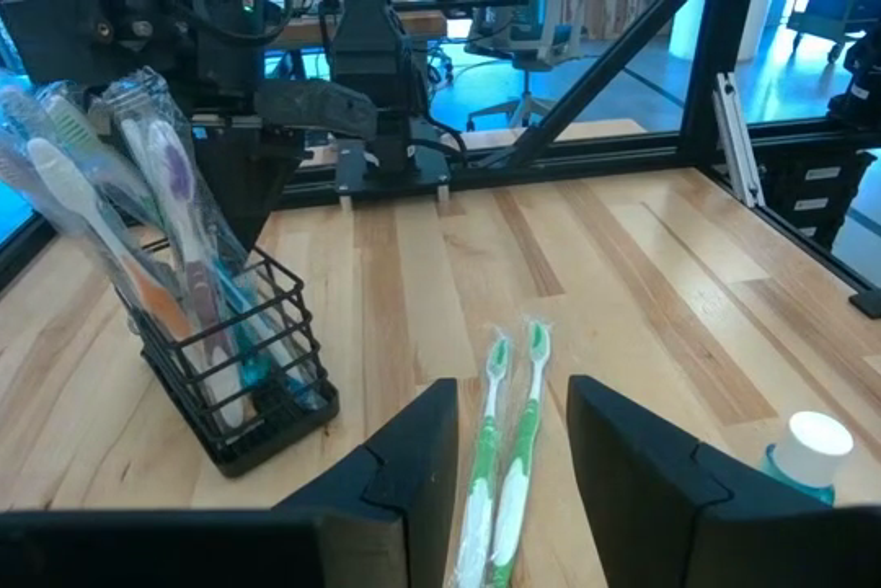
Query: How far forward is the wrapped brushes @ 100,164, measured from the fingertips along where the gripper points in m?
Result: 0.132 m
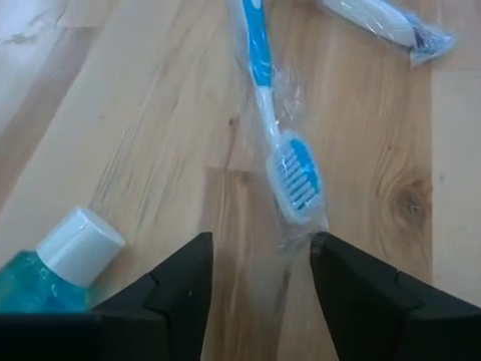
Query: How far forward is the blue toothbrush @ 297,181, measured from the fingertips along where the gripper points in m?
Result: 0.007 m
